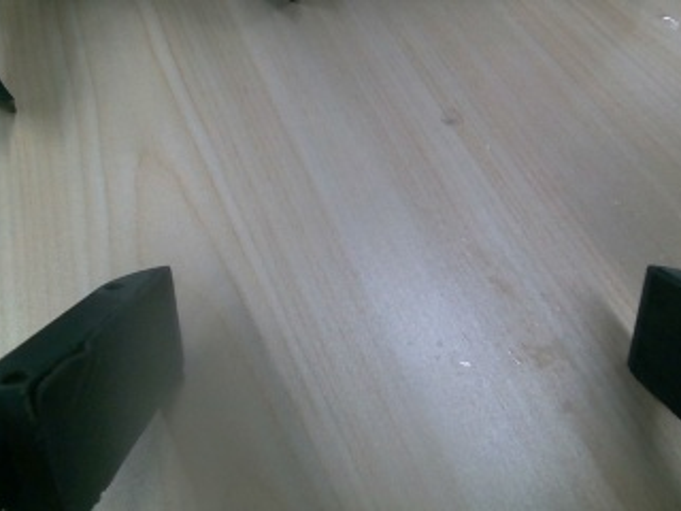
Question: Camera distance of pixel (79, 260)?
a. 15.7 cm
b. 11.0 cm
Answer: b

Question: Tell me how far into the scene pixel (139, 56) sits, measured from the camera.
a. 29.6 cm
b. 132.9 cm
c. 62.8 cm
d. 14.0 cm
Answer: d

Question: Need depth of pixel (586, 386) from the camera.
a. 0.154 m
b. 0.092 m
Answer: b

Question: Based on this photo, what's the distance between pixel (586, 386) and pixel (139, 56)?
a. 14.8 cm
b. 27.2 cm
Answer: a

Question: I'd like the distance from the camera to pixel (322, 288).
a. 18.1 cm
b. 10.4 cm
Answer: b

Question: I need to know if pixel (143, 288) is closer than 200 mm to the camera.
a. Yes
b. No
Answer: a

